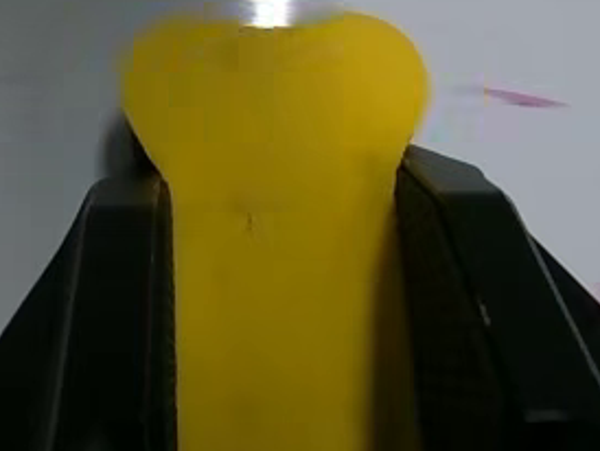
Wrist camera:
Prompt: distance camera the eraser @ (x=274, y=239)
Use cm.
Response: Approximately 9.2 centimeters.

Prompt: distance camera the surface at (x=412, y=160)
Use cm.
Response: Approximately 9.8 centimeters.

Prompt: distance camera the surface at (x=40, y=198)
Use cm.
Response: Approximately 11.0 centimeters.

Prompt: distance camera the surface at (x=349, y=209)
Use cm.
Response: Approximately 9.5 centimeters.

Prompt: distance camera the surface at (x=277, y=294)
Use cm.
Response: Approximately 9.1 centimeters.

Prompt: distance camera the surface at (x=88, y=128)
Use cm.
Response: Approximately 11.3 centimeters.

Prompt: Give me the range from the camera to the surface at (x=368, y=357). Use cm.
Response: Approximately 9.1 centimeters.

